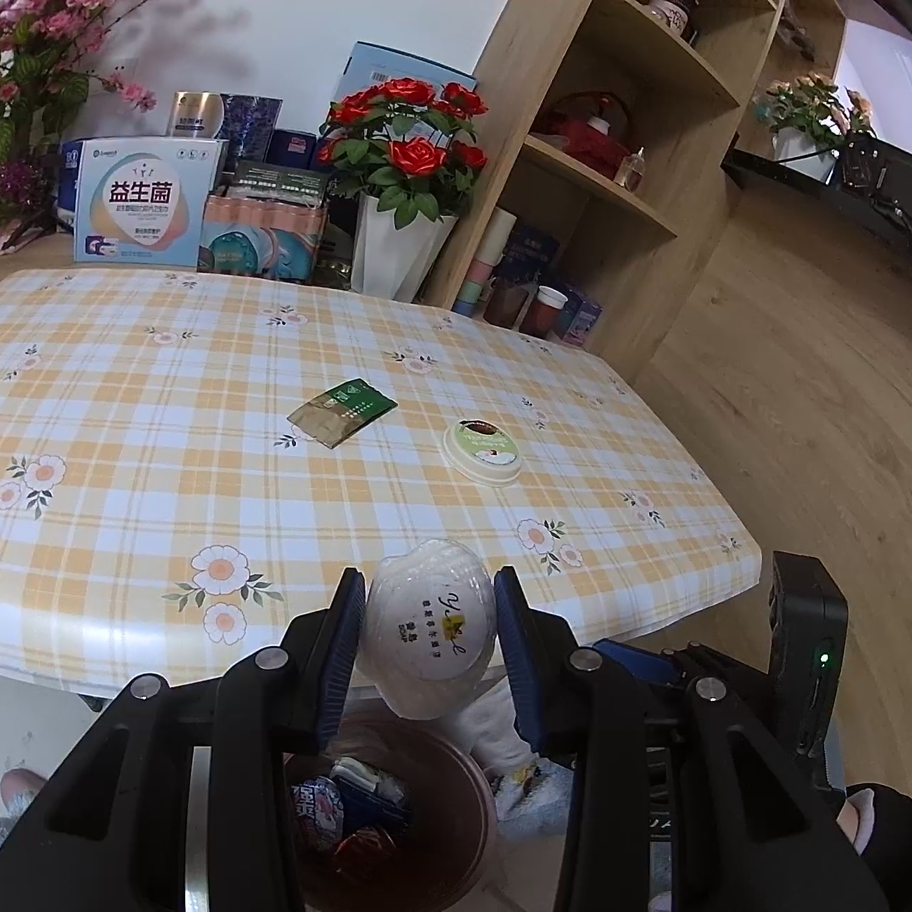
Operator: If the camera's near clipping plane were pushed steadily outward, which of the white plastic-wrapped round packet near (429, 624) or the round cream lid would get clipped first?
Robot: the white plastic-wrapped round packet
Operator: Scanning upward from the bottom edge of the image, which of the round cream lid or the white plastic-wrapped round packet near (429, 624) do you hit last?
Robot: the round cream lid
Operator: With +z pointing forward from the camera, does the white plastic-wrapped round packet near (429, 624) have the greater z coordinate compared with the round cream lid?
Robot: no
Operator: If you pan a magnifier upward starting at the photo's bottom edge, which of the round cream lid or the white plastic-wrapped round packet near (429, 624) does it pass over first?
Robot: the white plastic-wrapped round packet
